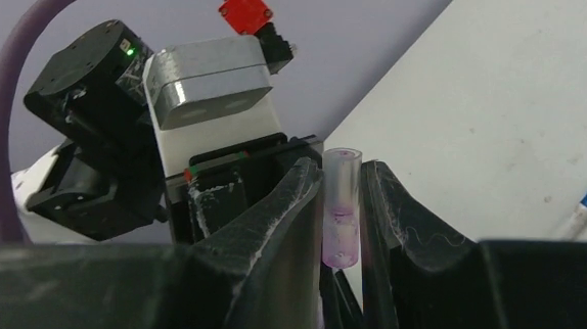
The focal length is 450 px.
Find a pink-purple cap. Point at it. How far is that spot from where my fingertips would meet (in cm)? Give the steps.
Where the fingertips would meet: at (341, 168), depth ~ 14.9 cm
Pink-purple cap: at (341, 212), depth ~ 14.5 cm
Forward = object depth - fingertip depth = 14.5 - 14.9 = -0.4 cm
Right of the fingertips ~ 0.0 cm
Down from the fingertips ~ 1.4 cm
Total distance = sqrt(forward**2 + right**2 + down**2) = sqrt((-0.4)**2 + 0.0**2 + 1.4**2) = 1.5 cm
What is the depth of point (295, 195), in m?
0.106
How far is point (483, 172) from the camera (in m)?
0.509
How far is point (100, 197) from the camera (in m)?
0.282
